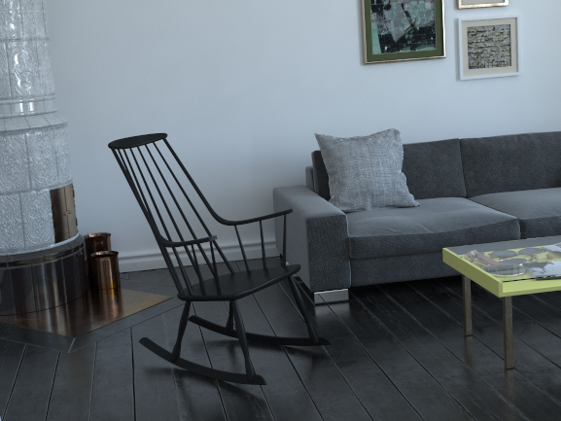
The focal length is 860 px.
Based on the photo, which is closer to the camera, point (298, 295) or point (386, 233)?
point (298, 295)

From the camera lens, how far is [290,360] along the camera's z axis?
12.6 ft

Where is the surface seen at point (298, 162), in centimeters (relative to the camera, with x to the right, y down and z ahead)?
(12, -31, 561)

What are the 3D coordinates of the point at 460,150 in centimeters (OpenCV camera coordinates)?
(113, -38, 543)

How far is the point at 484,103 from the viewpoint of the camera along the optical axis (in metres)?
5.78

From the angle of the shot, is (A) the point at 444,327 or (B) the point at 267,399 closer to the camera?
(B) the point at 267,399

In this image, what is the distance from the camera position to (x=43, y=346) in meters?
4.20

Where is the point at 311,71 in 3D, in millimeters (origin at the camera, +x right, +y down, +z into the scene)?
(201, -903, 5525)

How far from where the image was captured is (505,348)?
141 inches

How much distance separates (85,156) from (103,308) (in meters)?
1.10

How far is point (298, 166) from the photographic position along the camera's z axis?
18.4 feet

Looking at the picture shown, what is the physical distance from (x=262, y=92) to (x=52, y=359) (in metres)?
2.28

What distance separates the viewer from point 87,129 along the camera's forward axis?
533cm

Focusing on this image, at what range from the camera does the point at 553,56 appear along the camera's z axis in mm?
5813

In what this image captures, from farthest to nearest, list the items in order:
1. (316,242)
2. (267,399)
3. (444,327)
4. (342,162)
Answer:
(342,162), (316,242), (444,327), (267,399)

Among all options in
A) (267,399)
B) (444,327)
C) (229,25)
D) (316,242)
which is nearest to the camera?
(267,399)

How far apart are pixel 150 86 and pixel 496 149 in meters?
2.22

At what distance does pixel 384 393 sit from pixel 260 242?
7.65 ft

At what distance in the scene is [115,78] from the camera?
209 inches

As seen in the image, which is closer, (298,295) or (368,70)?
(298,295)

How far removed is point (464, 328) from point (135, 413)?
1.57 meters

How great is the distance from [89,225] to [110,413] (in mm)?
2236

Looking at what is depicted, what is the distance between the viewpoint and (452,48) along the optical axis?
567 centimetres
